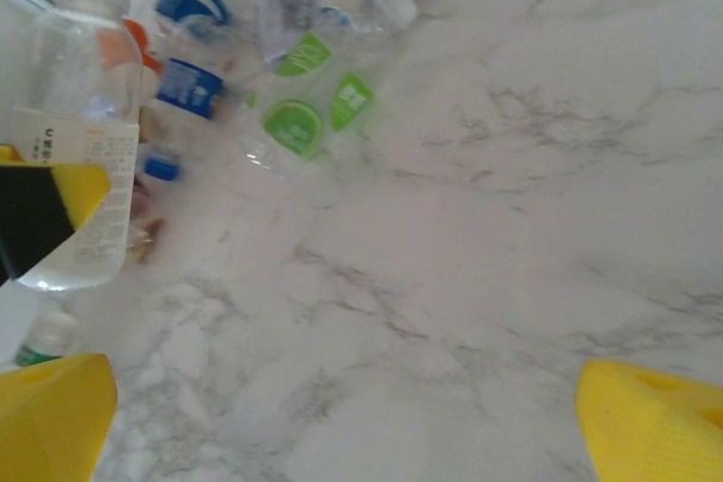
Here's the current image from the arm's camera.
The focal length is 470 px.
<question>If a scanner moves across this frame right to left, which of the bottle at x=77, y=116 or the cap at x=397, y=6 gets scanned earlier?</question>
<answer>The cap</answer>
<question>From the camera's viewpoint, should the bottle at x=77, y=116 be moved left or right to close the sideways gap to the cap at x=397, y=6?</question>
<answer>Right</answer>
